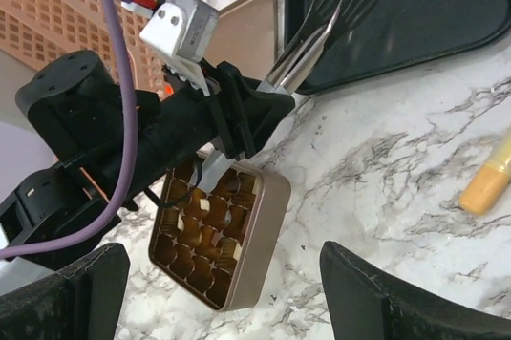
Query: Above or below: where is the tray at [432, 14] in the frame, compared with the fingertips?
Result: The tray at [432, 14] appears above the fingertips in the frame.
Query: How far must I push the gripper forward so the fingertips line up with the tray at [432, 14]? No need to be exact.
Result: Roughly 30 centimeters ahead of the tips.
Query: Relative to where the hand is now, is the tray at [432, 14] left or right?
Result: Looks like right.
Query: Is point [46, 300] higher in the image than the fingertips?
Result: No.
